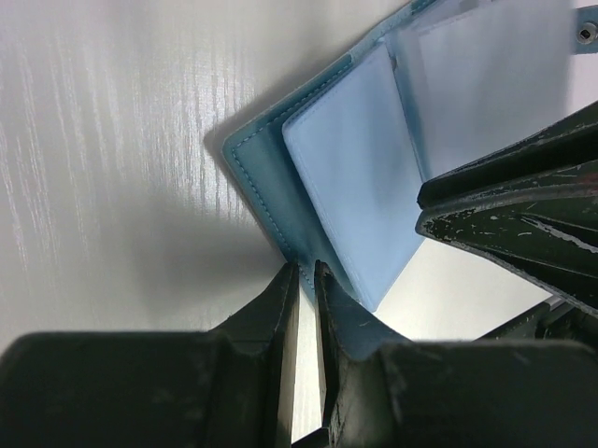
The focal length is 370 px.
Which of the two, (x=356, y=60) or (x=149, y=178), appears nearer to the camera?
(x=149, y=178)

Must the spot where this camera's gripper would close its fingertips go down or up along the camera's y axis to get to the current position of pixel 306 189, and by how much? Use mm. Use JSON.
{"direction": "up", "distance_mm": 32}

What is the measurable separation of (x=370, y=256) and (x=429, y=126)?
6.3 centimetres

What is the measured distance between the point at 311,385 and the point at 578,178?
0.482 ft

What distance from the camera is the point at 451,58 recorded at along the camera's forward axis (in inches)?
6.26

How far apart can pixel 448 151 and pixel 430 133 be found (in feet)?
0.06

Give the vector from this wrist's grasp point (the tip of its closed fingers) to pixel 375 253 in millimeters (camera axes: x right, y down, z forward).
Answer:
(30, -7, 10)

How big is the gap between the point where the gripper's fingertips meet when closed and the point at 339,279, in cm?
1.6

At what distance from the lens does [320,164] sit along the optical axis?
127 millimetres

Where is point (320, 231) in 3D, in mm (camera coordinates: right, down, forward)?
(7, 3, 144)

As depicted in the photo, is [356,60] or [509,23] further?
[509,23]

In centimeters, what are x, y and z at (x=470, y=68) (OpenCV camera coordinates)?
(7.7, -7.2, 16.7)

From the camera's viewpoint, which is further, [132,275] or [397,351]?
[132,275]

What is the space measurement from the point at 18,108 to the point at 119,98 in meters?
0.02

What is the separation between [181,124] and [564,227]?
12.6 centimetres

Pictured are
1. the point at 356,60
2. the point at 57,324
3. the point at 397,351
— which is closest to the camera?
the point at 397,351

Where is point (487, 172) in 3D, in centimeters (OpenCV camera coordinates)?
(6.7, -1.9, 13.3)

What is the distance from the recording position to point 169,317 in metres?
0.13

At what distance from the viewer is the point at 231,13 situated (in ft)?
0.36

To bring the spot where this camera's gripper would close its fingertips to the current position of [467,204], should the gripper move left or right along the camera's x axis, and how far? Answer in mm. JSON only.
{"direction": "right", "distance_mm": 56}

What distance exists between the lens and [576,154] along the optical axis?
119 mm

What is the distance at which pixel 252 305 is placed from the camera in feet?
0.32

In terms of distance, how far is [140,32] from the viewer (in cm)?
9.8

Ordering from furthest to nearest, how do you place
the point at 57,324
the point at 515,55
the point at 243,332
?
the point at 515,55 → the point at 57,324 → the point at 243,332

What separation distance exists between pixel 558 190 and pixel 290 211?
0.09 meters

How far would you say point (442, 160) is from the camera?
17.2cm

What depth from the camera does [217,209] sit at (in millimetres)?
127
